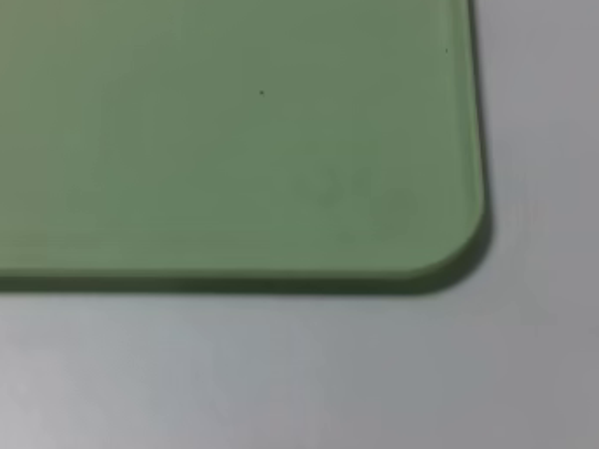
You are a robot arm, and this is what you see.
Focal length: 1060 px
depth from camera for the surface at <314, 136>
(Unit: inches) A rough figure will do.
Answer: 17
I want to know how far the tray at <150, 30> is from the camera. (Unit: inches) A rough figure will do.
Answer: 18
how far between the tray at <150, 30> and the surface at <309, 341>
(Unit: inches) A rough figure will do.
Answer: 6
What depth would a depth sensor at the camera report for the surface at <309, 341>, in inches? A rough figure will do.
Answer: 15
the camera and the surface at <382, 107> more than 32 inches apart? Yes or no?
Answer: No
What is the depth value of the surface at <340, 72>, in inches? A rough figure will do.
Answer: 17
Can you measure the surface at <314, 136> to the surface at <545, 129>, in inches? A rough figure will do.
Answer: 4
